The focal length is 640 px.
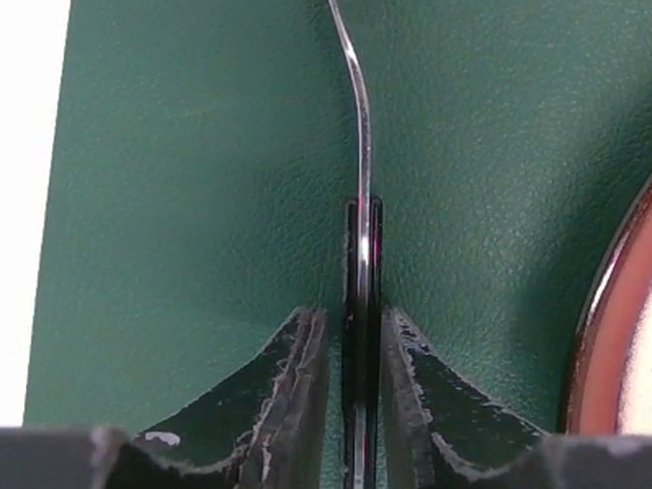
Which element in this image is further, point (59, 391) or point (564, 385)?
point (59, 391)

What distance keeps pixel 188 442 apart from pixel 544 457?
5.0 cm

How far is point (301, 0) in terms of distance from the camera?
0.486ft

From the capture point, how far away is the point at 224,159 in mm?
155

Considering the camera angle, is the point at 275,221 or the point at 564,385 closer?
the point at 564,385

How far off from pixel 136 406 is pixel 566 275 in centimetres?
11.1

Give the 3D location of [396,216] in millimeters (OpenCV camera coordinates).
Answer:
(17, -7, 151)

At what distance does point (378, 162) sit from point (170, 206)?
2.03 inches

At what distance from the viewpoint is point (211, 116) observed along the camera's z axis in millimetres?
154

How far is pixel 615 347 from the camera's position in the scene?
0.430ft

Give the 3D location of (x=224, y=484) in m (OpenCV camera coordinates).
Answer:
(-0.007, 0.016, 0.043)

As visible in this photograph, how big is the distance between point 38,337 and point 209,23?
0.294 feet

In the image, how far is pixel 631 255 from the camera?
12.4 centimetres

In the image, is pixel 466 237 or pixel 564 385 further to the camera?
pixel 466 237

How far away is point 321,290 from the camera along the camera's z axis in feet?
0.509

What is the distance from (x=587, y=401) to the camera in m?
0.129

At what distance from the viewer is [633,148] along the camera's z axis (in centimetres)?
14.2

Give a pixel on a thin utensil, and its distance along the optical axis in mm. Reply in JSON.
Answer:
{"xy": [355, 90], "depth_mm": 149}
